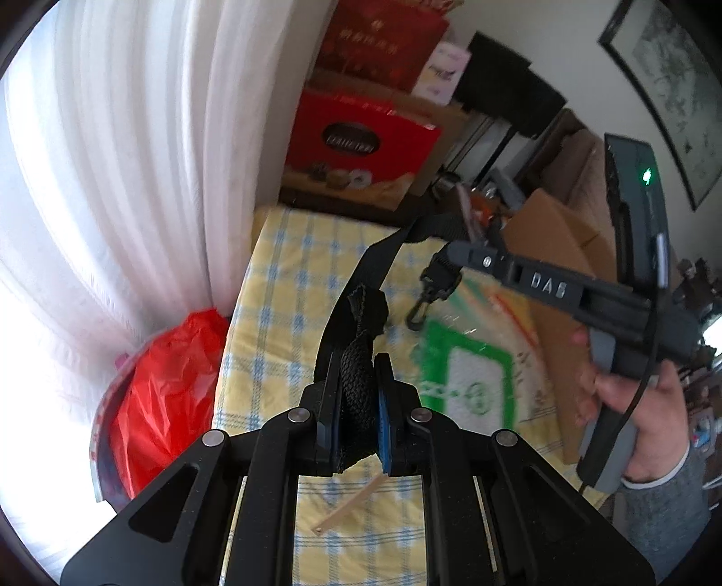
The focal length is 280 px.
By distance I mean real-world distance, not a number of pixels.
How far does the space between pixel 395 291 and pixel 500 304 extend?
0.15m

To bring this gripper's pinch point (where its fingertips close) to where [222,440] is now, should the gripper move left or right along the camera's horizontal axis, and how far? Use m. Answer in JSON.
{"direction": "left", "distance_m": 0.039}

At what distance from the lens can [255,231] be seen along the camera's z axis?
30.1cm

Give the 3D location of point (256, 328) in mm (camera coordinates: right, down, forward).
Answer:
(-86, 31, 222)

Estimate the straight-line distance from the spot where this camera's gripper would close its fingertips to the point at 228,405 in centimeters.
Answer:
12.3

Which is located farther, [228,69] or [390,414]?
[228,69]

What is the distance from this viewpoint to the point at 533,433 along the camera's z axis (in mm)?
242

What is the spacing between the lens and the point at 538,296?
0.11 m

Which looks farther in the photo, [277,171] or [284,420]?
[277,171]

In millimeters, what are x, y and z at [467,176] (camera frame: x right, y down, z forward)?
(459, -485, 1043)

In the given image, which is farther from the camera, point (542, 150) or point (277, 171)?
point (542, 150)

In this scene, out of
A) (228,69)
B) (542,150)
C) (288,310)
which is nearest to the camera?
(228,69)

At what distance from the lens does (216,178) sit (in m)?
0.21

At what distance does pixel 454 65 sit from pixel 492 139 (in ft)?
1.78

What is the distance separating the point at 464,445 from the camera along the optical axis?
0.212ft

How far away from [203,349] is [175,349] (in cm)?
5.0

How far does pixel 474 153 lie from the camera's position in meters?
0.95

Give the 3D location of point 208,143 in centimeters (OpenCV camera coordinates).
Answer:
(-12.1, -11.8, 17.7)

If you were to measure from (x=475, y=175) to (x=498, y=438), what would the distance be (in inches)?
47.18

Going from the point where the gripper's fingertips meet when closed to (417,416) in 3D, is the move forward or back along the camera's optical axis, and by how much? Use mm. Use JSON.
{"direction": "back", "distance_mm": 53}

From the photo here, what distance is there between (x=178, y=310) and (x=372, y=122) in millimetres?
460

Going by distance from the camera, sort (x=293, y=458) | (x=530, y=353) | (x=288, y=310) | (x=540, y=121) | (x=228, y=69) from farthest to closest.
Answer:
(x=540, y=121), (x=530, y=353), (x=288, y=310), (x=228, y=69), (x=293, y=458)

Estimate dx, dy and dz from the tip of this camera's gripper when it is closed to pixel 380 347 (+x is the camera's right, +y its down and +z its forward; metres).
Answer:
(0.019, 0.016, 0.116)

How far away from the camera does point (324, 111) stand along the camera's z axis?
0.43 m

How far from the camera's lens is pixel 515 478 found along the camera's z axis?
0.05m

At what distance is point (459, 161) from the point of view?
99.1 centimetres

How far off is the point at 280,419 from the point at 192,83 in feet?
0.69
